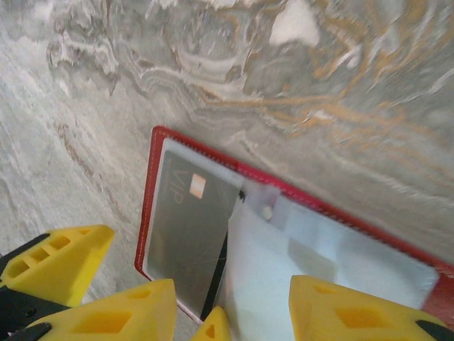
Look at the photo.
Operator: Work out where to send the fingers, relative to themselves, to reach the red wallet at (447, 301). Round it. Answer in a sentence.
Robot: Along the gripper's own axes, the red wallet at (447, 301) is offset from the fingertips by 7 cm to the right, 1 cm down and 0 cm forward.
